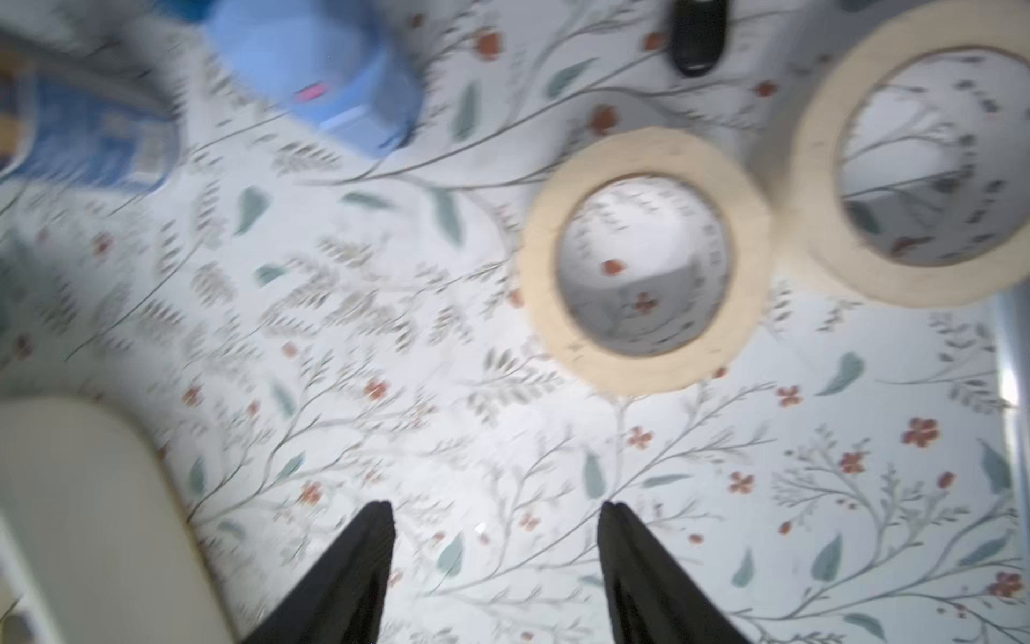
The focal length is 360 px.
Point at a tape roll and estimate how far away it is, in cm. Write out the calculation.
Location: (656, 168)
Opposite edges: (519, 261), (771, 261)
Apparent span = 771 - 519 = 252 px
True span ≈ 11.5 cm
Depth = focal length × true span / apparent span = 360 × 11.5 / 252 = 16.4 cm
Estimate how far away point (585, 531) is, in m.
0.231
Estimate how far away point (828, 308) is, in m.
0.194
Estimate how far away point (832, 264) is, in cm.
16.1
